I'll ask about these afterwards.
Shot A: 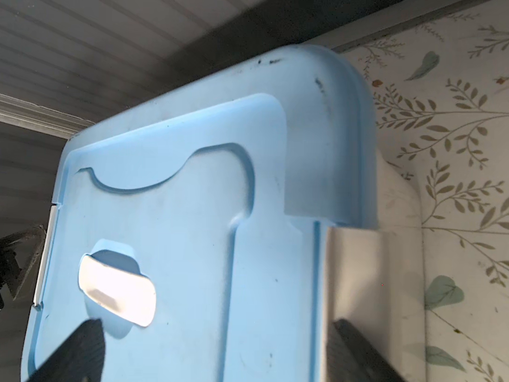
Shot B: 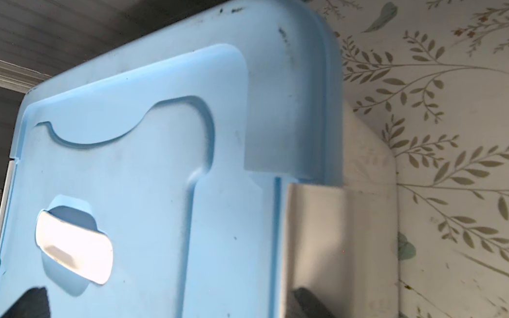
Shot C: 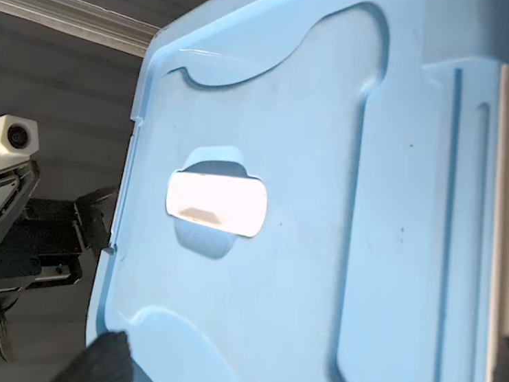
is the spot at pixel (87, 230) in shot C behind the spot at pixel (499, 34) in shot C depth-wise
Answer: Yes
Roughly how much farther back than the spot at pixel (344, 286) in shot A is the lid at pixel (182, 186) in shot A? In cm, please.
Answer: 6.5
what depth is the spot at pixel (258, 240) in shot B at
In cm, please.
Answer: 11.4
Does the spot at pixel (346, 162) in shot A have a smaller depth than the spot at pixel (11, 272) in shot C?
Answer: Yes
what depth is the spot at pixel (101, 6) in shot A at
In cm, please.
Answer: 32.8
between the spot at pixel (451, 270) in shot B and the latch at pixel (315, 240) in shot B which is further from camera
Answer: spot at pixel (451, 270) in shot B
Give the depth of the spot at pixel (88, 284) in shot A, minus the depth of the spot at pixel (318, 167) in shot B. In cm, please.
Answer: 11.7
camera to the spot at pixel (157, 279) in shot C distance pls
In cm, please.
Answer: 29.6
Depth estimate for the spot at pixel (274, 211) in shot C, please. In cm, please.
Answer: 20.1
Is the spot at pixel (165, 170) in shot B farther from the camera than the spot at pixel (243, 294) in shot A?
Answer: Yes
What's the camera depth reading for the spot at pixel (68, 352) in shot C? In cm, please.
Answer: 85.1
